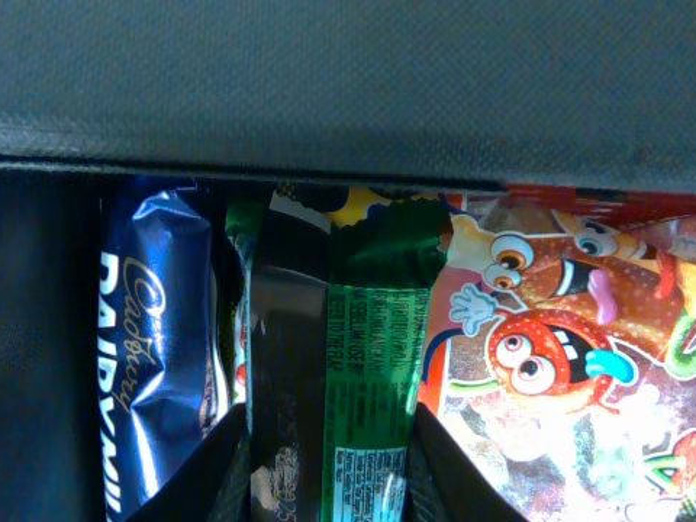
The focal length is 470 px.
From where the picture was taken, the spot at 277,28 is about 6.1 centimeters away.
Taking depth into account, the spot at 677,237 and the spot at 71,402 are 13.1 centimeters apart.
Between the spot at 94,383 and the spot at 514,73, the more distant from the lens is the spot at 94,383.
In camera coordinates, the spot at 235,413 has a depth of 8.5 centimeters.
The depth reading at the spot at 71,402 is 9.6 centimeters.
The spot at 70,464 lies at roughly 9.8 centimeters from the camera.
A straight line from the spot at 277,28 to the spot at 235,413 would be 6.4 centimeters long.
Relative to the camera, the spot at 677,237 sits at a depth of 10.0 centimeters.
